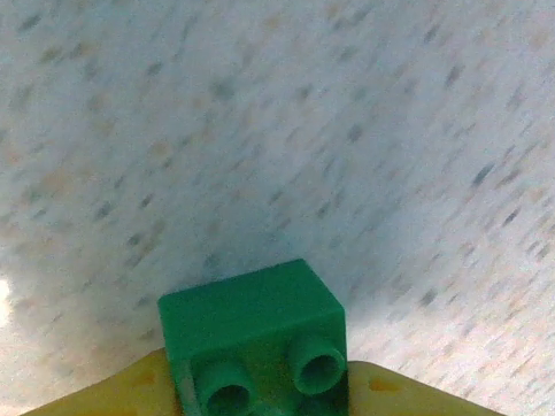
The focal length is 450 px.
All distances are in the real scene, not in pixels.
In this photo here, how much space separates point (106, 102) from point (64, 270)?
31mm

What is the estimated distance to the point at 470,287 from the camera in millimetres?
114

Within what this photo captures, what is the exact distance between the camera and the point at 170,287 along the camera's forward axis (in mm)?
86

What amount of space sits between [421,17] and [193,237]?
5.8 centimetres

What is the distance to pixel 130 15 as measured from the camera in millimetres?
68

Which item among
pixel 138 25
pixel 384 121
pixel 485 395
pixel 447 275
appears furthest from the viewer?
pixel 485 395

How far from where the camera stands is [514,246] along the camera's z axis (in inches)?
4.49

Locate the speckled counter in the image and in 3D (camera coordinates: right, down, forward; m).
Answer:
(236, 94), at (-0.007, -0.019, 0.077)

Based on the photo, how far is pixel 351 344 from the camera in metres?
0.108

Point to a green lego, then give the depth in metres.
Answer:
(257,348), 0.077 metres

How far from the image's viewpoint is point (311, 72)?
0.080 m

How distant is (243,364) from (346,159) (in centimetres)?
4.3

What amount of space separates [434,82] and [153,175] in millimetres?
57

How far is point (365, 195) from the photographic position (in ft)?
0.307

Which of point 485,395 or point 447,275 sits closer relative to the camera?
point 447,275

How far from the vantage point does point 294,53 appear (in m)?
0.078

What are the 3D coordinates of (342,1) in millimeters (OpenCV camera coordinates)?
(11, -35, 78)

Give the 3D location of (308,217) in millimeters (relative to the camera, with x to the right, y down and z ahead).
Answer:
(6, 2, 91)

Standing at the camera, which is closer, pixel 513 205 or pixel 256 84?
pixel 256 84
